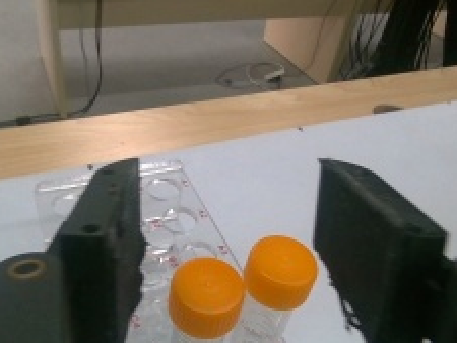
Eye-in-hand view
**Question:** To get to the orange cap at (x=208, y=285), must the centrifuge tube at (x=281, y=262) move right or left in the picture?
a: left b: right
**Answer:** a

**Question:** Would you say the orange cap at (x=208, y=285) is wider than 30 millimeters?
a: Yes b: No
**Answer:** b

